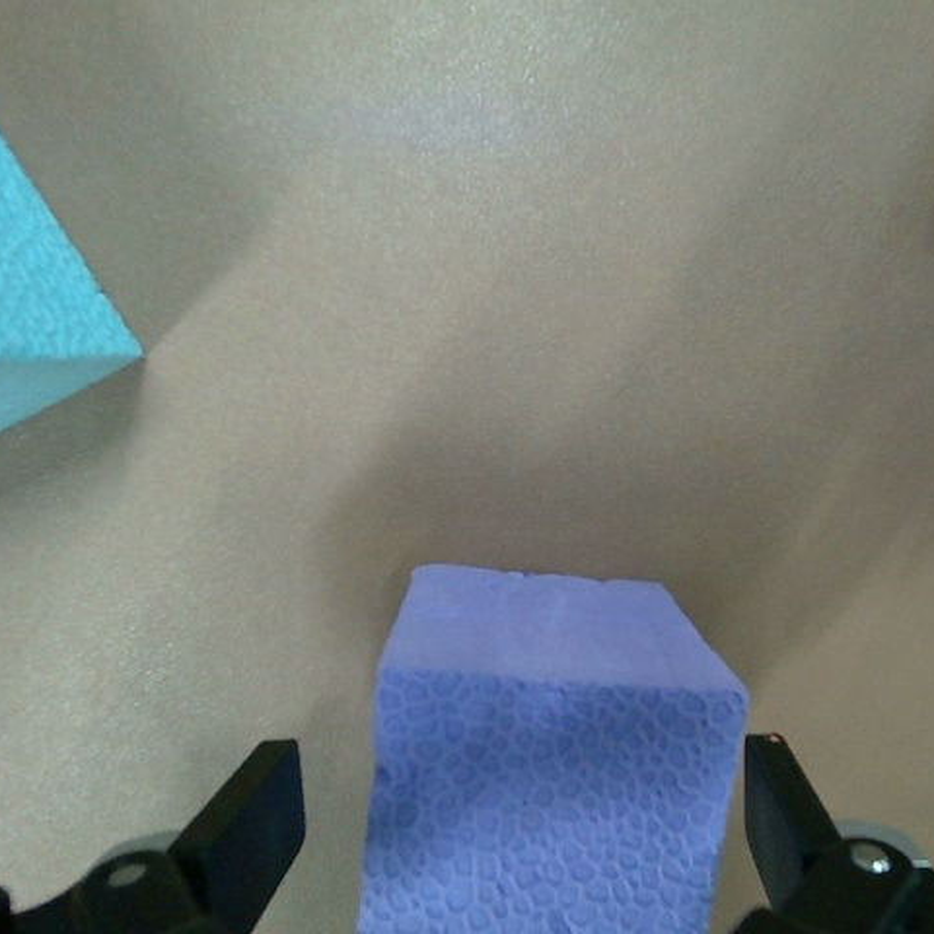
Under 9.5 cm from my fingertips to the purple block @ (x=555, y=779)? Yep.
